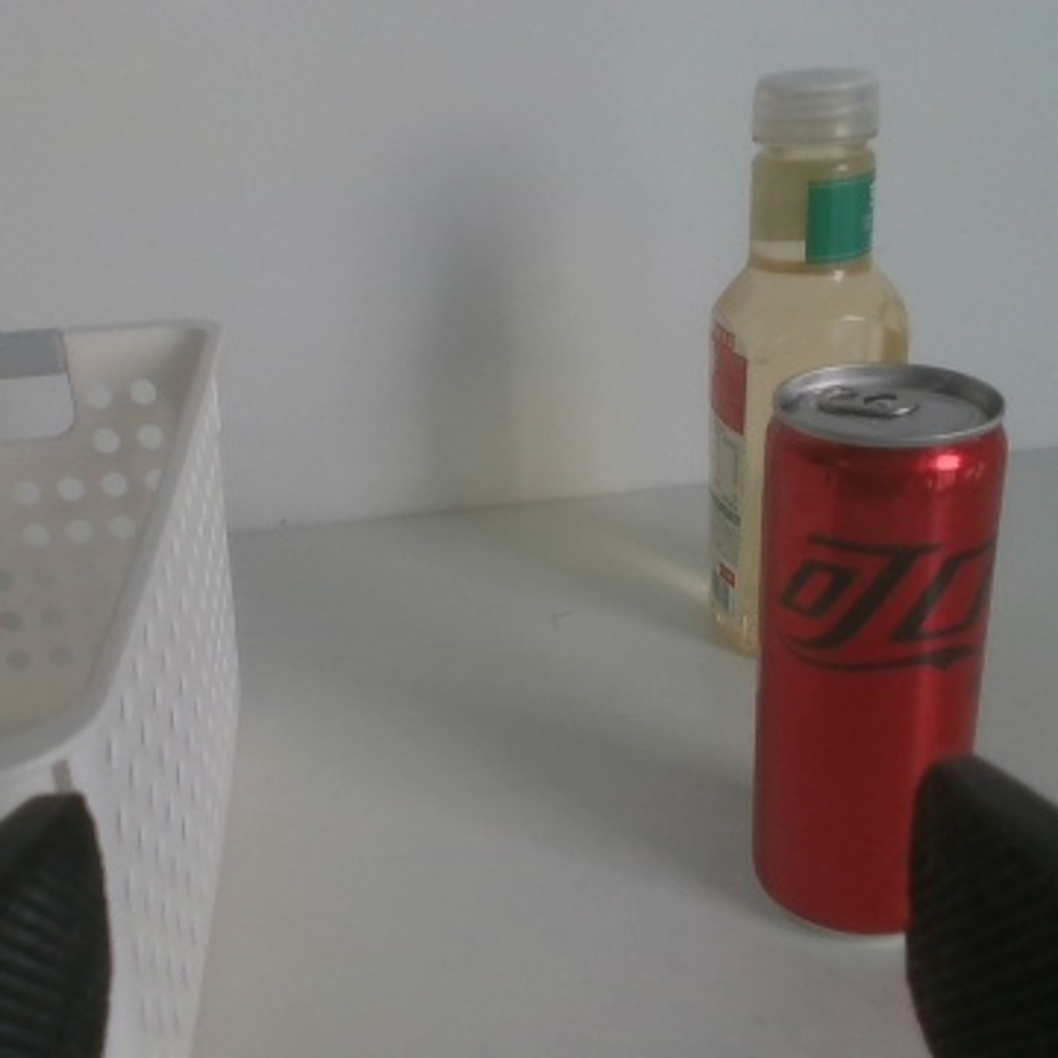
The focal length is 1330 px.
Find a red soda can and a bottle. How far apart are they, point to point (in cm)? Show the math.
Red soda can: at (883, 451), depth ≈ 29.6 cm
Bottle: at (812, 312), depth ≈ 45.1 cm
Difference in the image plane ≈ 6.1 cm
Depth difference = 45.1 - 29.6 = 15.5 cm
Straight-line distance = sqrt(difference in the image plane^2 + depth difference^2) = sqrt(6.1^2 + 15.5^2) = 16.7 cm
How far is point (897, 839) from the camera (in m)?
0.342
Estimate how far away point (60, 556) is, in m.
0.467
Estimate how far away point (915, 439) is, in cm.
29.5
